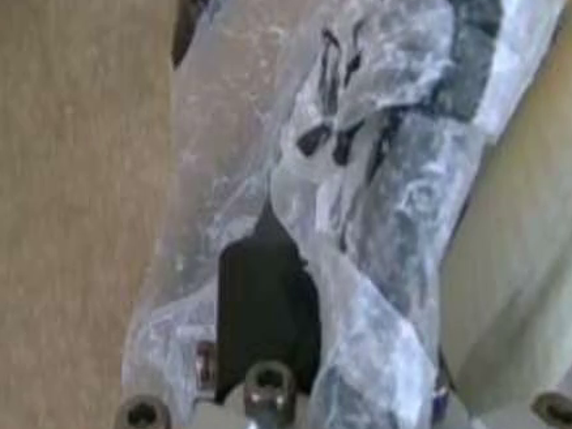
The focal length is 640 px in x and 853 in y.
**Checking: how far is the point at <35, 296> from my camera right now, in inches? A rough figure will do.**
19 inches

**How far would I have to move to get from the point at <37, 141> to the point at <542, 351> in a straight line, in inches? A rough figure will do.**
18 inches

**depth from camera for the point at <59, 222>
Measure in inches. A rough figure will do.**
19 inches

**Can you estimate how far the point at <367, 360> is from the point at <59, 222>, in inches? A rough figure will do.**
17 inches

**Which one is less deep in the scene, the point at <542, 351> or the point at <37, 141>?**
The point at <542, 351>

